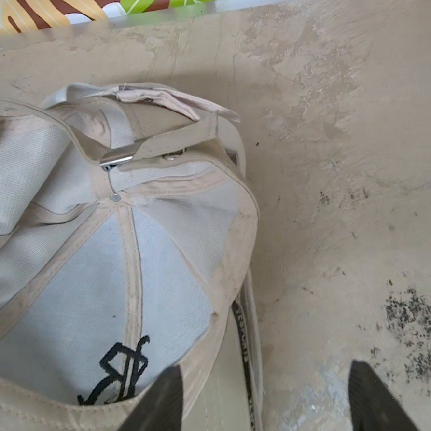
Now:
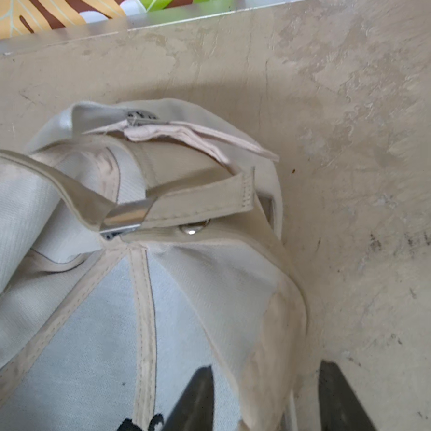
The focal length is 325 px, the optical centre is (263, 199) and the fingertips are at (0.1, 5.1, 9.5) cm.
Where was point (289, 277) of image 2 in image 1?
[247, 192]
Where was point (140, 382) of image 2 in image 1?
[128, 315]
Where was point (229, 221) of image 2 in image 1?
[200, 149]
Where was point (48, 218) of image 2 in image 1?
[52, 169]
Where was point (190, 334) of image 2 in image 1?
[171, 263]
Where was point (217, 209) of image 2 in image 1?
[191, 140]
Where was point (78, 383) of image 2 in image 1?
[75, 315]
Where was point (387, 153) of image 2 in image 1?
[334, 128]
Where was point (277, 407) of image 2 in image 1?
[238, 286]
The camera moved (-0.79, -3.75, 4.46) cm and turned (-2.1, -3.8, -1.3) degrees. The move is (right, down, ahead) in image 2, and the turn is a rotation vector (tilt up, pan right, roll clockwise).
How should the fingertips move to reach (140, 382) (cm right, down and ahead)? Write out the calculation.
Match in image 1: (128, 315)
Lens distortion: small
Without the rotation = (128, 315) rotated by (2.1, 3.8, 1.3) degrees = (152, 296)
Parallax in y = 296 − 382 = -86 px
Pixels from centre = 296 − 199 = 97 px
Depth = (focal length × move down − pixels from centre × move ahead) ÷ parallax = (325 × (-3.75) − 97 × 4.46) ÷ (-86) = (-1218.75 − 432.62) ÷ (-86) = -1651.37 ÷ (-86) = 19.2 cm
Right of the camera ≈ -7.3 cm
Down from the camera ≈ 10.1 cm
Offset = (right, down, depth) − fingertips = (-7.3, 10.1, 19.2) − (0.1, 5.1, 9.5) = (-7.4, 5.0, 9.7) cm
Between the fingers? no
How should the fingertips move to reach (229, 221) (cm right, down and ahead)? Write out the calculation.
Match in image 1: (200, 149)
Lens distortion: small, but non-square pixels can throw off triangulation
Estimated depth ≈ 12.5 cm
Right of the camera = (x − centre x) × depth ÷ focal length = (229 − 263) × 12.5 ÷ 325 = -1.3 cm
Down from the camera = (y − centre y) × depth ÷ focal length = (221 − 199) × 12.5 ÷ 325 = 0.8 cm
Offset = (right, down, depth) − fingertips = (-1.3, 0.8, 12.5) − (0.1, 5.1, 9.5) = (-1.4, -4.3, 3.0) cm
Between the fingers? no
